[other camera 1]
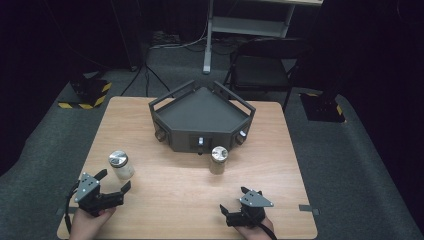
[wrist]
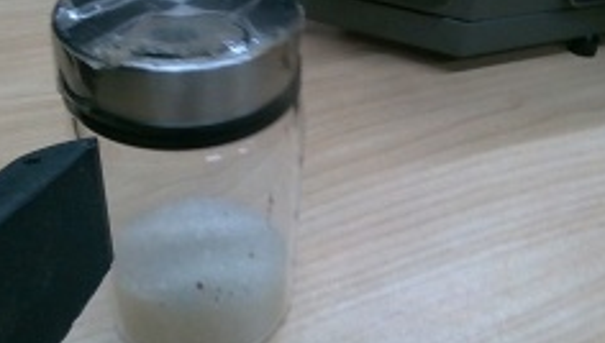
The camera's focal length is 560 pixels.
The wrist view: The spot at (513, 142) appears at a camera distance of 23 centimeters.
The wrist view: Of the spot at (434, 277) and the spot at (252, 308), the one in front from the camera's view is the spot at (252, 308).
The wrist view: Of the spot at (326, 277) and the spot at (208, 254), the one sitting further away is the spot at (326, 277).
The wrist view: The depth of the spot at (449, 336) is 17 centimeters.
